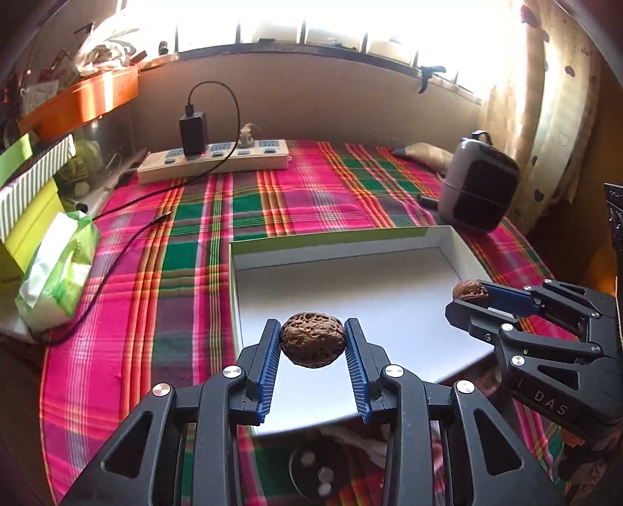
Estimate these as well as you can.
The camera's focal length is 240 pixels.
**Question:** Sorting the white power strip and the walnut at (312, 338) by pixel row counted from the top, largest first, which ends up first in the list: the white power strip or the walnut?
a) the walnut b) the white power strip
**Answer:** a)

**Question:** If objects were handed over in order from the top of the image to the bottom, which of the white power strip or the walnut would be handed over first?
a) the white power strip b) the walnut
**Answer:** a)

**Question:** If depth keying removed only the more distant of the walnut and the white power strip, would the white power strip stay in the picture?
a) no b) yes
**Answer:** a)

